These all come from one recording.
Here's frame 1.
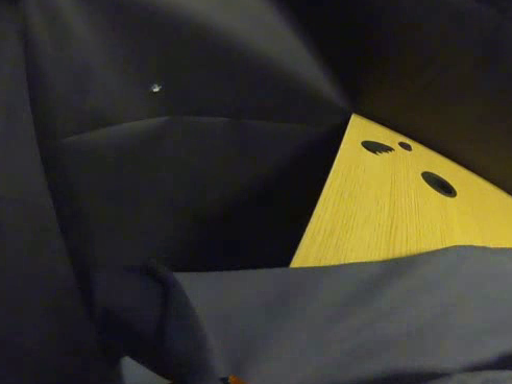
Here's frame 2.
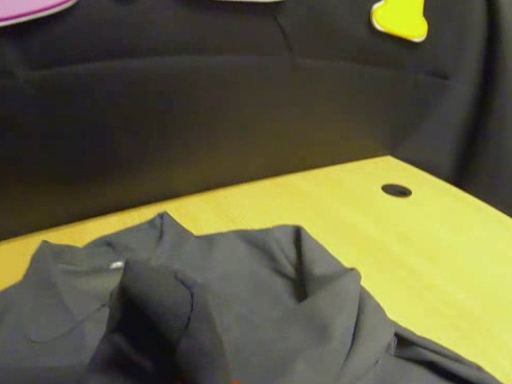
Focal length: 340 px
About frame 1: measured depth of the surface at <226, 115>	17.8 inches
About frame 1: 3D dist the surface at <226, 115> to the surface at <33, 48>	10.6 inches
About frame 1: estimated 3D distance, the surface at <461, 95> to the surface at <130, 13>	17.0 inches
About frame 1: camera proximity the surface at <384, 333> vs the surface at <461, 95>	The surface at <384, 333>
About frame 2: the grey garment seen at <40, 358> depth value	8.0 inches
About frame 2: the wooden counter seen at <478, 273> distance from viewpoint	12.9 inches
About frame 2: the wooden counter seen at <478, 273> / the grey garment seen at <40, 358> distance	18.6 inches
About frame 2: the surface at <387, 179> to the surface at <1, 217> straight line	24.4 inches
